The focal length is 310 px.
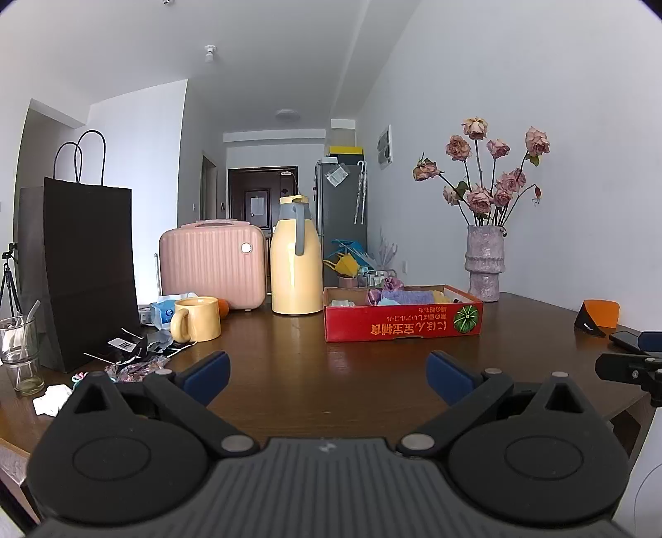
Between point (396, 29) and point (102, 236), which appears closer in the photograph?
point (102, 236)

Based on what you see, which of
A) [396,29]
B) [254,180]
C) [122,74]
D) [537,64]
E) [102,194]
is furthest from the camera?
[254,180]

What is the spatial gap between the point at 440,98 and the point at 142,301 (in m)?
3.146

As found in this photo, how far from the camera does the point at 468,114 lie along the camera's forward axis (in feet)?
3.988

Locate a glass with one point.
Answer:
(21, 356)

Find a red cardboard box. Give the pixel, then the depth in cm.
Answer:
[404, 327], 58.1 cm

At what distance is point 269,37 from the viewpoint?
6.675 feet

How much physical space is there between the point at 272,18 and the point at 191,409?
8.821 ft

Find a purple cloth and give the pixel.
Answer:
(408,296)

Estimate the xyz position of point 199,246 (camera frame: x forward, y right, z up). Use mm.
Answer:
(779, -350, 80)

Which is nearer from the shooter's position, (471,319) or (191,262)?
(471,319)

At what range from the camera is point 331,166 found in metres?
3.327

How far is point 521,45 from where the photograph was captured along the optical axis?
2.363ft

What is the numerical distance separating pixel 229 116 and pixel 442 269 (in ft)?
12.033

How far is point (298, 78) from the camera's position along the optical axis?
9.343 feet

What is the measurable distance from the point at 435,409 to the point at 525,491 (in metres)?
0.328

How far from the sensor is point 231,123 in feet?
13.333

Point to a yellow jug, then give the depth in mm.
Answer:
[296, 273], 784 mm

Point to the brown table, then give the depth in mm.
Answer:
(331, 377), 438 mm

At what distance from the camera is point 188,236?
2.529ft

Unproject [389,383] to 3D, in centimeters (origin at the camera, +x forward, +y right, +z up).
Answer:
(40.8, 8.4, -14.9)

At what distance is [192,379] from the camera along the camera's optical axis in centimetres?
10.2
